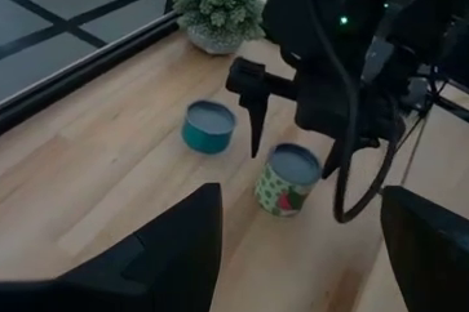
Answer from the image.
Please report the left/right offset of the teal can from the gripper. Answer: Left: 9.0 cm
How far must the end effector move forward until its tips are level with the teal can? Answer: About 39.1 cm
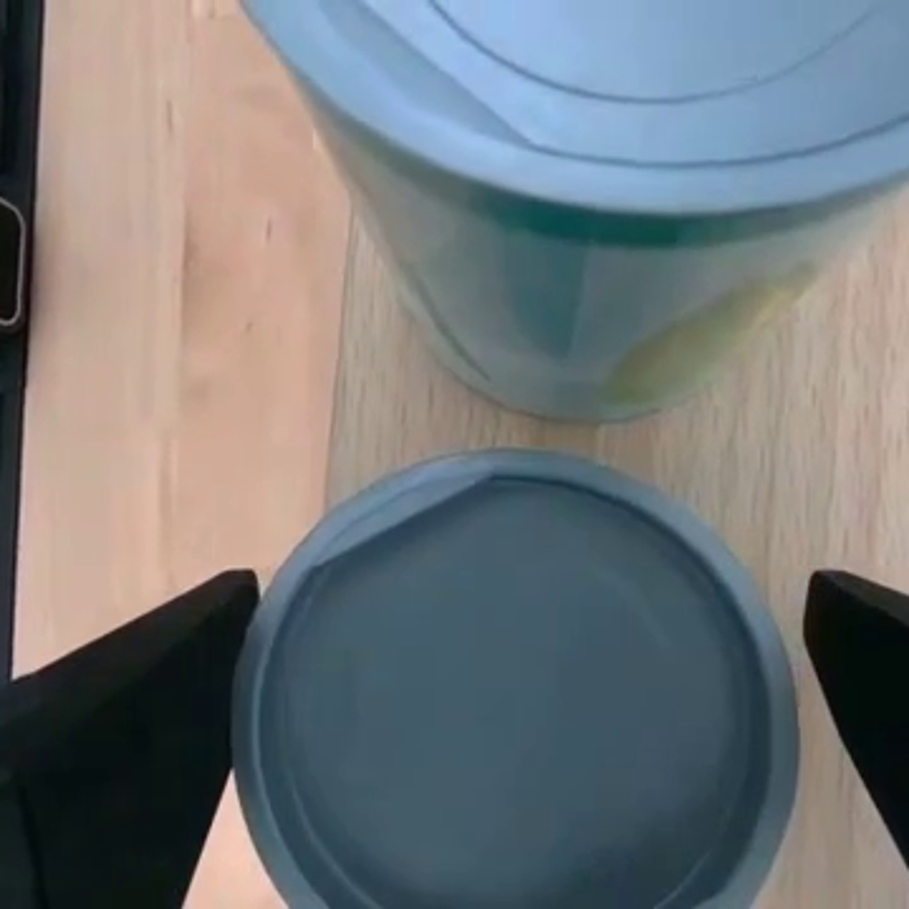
Please report the left/right offset of the can at pixel [513, 683] from the gripper. Answer: Left: 0.5 cm
